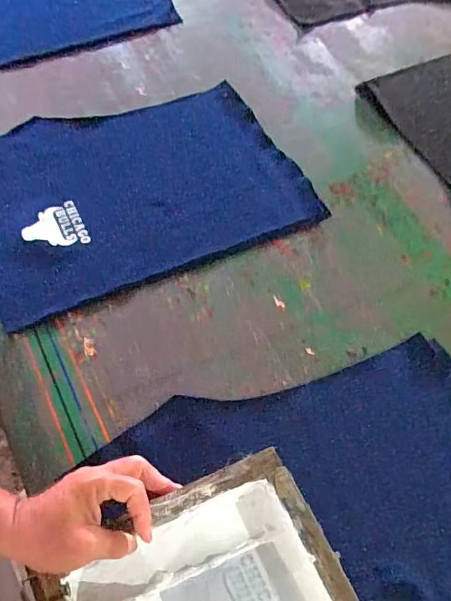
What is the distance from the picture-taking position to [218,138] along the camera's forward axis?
77.4cm

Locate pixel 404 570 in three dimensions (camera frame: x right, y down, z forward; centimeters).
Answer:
(18.9, 28.7, 49.0)

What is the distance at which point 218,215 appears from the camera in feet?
2.380

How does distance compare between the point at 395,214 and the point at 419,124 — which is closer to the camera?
the point at 395,214

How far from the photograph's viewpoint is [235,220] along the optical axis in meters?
0.719

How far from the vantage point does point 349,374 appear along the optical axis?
1.929 ft

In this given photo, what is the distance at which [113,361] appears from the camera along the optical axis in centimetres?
58.5

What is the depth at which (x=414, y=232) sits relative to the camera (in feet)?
2.515

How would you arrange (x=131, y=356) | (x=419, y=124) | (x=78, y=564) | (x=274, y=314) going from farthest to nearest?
(x=419, y=124), (x=274, y=314), (x=131, y=356), (x=78, y=564)

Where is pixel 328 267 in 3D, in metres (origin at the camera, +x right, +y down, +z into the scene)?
(0.141, -0.041, 0.716)

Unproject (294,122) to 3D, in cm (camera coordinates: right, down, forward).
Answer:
(10.3, -27.5, 84.0)

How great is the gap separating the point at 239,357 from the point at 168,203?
0.848ft

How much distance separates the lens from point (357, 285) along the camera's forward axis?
28.15 inches

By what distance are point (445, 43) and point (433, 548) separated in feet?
2.798

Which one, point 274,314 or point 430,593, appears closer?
point 430,593

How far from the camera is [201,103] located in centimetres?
80.9

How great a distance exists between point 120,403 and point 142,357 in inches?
2.74

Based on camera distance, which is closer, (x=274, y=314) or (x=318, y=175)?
(x=274, y=314)

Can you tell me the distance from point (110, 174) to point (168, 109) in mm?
148

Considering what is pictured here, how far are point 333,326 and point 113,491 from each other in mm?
391

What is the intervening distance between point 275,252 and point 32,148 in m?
0.401

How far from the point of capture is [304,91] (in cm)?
87.3

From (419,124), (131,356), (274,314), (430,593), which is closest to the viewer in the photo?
(430,593)
